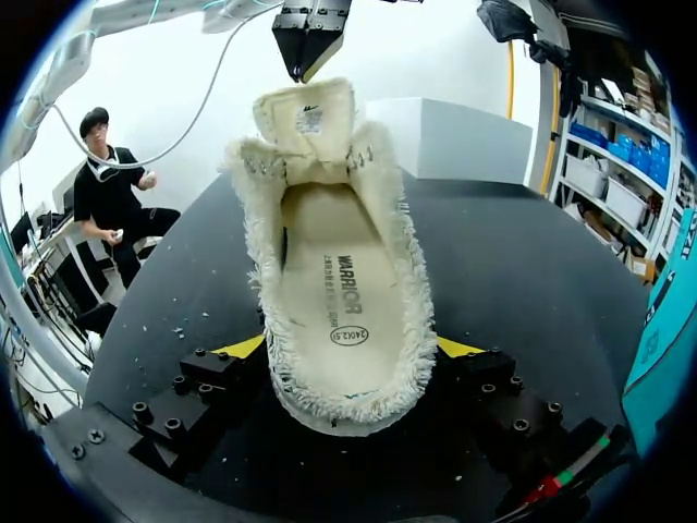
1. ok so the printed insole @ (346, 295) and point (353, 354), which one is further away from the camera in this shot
the printed insole @ (346, 295)
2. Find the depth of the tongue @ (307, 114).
13.6 centimeters
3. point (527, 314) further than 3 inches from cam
yes
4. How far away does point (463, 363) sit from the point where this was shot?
7.1 centimeters
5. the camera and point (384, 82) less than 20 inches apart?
no
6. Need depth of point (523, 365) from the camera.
9.8 centimeters
